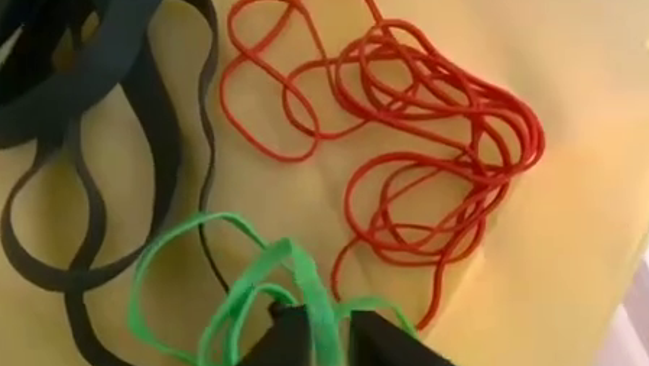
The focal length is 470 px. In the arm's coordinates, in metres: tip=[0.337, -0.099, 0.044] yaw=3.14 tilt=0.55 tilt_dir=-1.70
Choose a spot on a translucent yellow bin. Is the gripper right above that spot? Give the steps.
Translucent yellow bin: at (628, 169)
Where the gripper would land: (306, 323)
Gap right in the picture ≈ 0.132 m
Gap up in the picture ≈ 0.061 m
Picture right, in the arm's axes = (cos(yaw), sin(yaw)) = (cos(3.14), sin(3.14)) = (-1.000, 0.002)
Picture up, in the arm's axes = (-sin(yaw), cos(yaw)) = (-0.002, -1.000)
Move = gap right × picture right + gap up × picture up = 0.132 × (-1.000, 0.002) + 0.061 × (-0.002, -1.000) = (-0.132, -0.061) m
Target = tip + move = (0.337, -0.099) + (-0.132, -0.061) = (0.205, -0.160) m
Length of the move = √((-0.132)² + (-0.061)²) = 0.145 m
Lined up (within 0.02 m)? 0.145 ≥ 0.02, so no
